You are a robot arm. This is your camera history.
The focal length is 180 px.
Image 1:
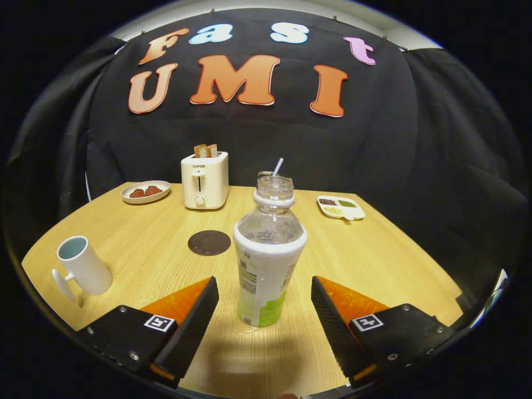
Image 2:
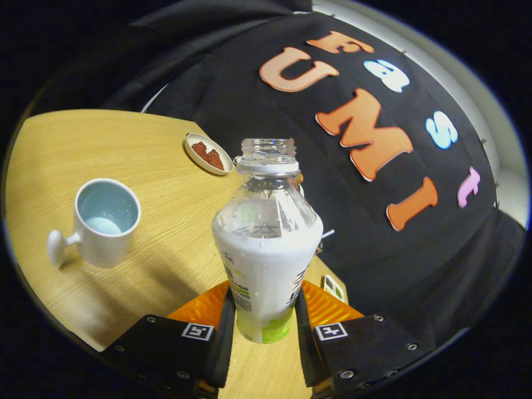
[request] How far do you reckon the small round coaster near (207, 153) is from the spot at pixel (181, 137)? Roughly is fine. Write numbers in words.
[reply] Fourteen centimetres.
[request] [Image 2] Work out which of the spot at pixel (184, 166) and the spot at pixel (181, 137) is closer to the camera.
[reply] The spot at pixel (184, 166).
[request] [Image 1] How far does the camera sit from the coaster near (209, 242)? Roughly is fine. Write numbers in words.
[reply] Thirty-three centimetres.
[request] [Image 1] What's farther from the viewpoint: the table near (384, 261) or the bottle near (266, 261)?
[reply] The table.
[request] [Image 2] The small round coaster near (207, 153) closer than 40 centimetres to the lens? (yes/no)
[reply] No.
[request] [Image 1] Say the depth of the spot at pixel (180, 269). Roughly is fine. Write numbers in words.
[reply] Twenty-five centimetres.
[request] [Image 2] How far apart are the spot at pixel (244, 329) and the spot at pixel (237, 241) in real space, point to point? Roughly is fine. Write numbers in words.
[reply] Twelve centimetres.
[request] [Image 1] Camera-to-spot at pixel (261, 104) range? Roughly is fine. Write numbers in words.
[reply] Sixty-two centimetres.
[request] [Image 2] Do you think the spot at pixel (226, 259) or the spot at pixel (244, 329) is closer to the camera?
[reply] The spot at pixel (226, 259).
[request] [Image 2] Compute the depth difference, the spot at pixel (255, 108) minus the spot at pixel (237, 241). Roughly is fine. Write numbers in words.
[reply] Sixty-one centimetres.
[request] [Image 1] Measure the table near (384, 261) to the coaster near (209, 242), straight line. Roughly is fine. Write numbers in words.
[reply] Thirty-seven centimetres.
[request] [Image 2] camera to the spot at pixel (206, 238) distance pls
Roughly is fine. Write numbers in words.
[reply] Thirty-four centimetres.
